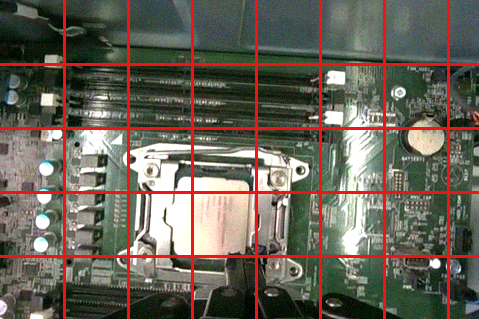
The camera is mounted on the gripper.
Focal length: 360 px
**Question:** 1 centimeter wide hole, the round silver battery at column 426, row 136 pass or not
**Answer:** Nope

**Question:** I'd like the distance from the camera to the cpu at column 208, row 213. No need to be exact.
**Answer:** I'd say 19 centimeters.

